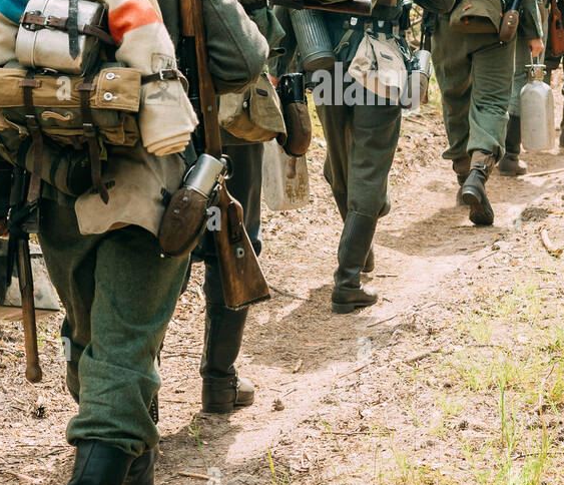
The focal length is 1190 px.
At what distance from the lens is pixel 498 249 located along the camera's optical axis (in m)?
7.56

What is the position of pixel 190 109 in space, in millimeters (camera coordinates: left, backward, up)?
(277, -3636, 404)

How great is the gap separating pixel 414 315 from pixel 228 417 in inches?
56.1

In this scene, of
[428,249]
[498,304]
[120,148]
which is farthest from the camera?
[428,249]

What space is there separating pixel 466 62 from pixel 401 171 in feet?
5.13

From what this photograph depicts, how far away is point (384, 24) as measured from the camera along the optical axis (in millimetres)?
6878

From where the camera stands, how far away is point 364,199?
687 centimetres

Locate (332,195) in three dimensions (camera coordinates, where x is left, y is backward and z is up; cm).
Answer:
(-38, -894, 35)

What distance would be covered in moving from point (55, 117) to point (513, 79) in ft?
19.0

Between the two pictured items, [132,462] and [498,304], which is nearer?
[132,462]

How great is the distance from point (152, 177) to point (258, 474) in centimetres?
149

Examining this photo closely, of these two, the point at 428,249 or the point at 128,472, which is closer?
the point at 128,472

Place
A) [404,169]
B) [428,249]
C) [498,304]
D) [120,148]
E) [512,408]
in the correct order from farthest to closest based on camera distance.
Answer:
[404,169] > [428,249] > [498,304] > [512,408] > [120,148]

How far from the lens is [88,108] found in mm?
3500

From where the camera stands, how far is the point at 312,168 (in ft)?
31.2

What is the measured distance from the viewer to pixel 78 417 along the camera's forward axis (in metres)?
3.84

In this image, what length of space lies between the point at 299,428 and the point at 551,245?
280cm

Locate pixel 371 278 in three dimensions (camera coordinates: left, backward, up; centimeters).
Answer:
(-56, -750, -22)

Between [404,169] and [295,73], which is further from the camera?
[404,169]

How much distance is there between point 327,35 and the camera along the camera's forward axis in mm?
6772

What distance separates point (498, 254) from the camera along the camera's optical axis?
290 inches

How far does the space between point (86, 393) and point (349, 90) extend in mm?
3418

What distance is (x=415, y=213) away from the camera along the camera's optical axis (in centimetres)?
905
